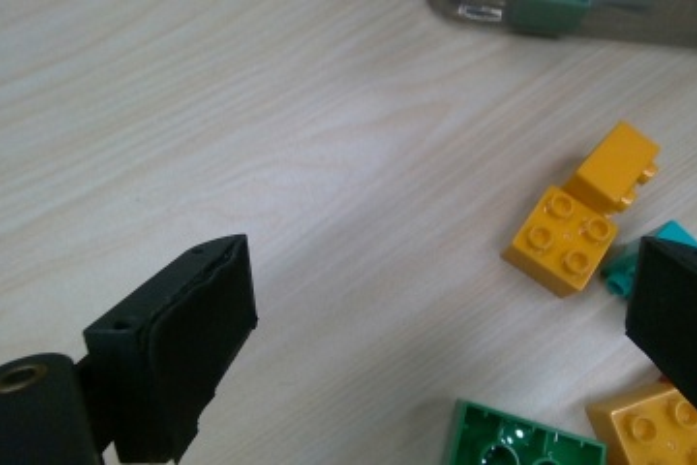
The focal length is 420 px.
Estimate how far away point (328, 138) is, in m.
0.197
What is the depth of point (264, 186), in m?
0.189
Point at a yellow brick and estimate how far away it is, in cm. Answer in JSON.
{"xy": [560, 243], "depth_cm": 16.2}
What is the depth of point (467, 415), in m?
0.153
